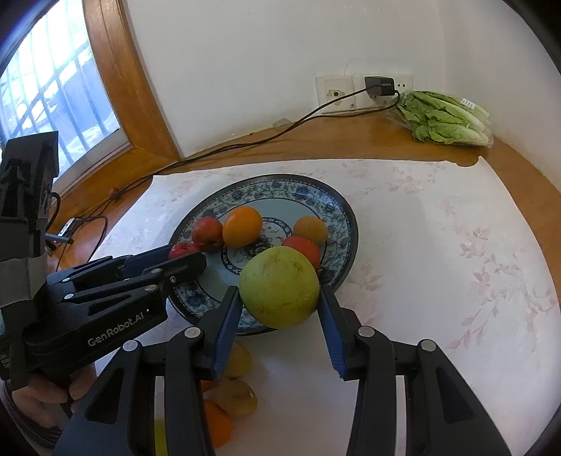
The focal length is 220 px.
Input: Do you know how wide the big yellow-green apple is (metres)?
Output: 0.040
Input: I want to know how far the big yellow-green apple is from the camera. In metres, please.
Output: 0.100
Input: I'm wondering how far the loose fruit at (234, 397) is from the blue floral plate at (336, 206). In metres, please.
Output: 0.169
